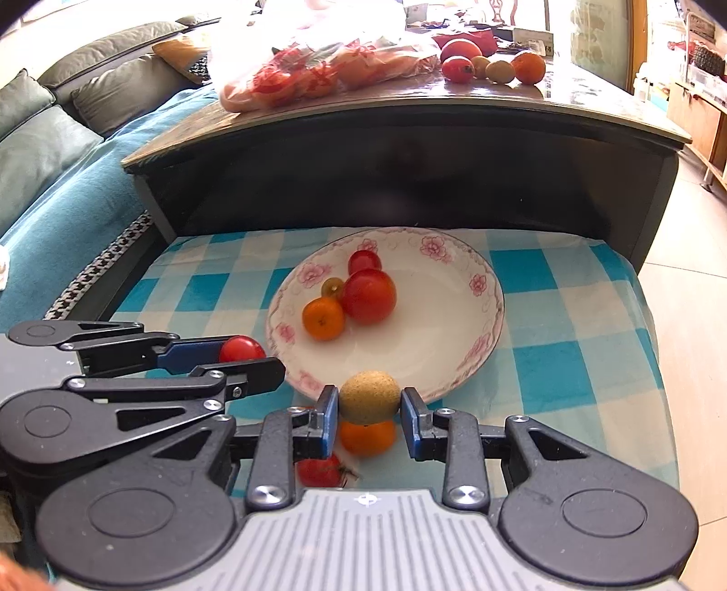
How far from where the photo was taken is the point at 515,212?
0.988 ft

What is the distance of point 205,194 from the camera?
362 mm

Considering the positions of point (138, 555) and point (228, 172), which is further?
point (228, 172)

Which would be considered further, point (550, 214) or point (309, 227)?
point (309, 227)

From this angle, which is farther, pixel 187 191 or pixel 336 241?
pixel 187 191

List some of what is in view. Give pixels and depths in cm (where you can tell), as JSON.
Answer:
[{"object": "tan round fruit", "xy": [370, 396], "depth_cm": 13.5}, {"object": "blue checked cloth", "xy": [559, 328], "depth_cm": 23.7}, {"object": "sofa", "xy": [50, 150]}, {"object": "red tomato", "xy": [320, 470], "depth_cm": 18.8}]

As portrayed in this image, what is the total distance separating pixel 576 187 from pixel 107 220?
0.57 metres

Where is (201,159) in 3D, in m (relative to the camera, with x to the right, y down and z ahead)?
(-0.188, -0.178, 0.319)

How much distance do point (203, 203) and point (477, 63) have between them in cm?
35.2

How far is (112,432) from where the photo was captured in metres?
0.07

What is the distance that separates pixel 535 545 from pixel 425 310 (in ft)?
0.76

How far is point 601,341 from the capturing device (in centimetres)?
21.8

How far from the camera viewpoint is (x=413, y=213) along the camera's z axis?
1.095 ft

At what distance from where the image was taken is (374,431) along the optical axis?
0.632ft

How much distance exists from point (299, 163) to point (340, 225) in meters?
0.09

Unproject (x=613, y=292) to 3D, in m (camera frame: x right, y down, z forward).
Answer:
(0.216, -0.022, 0.241)

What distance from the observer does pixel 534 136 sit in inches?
9.18

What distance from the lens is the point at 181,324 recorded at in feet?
1.03
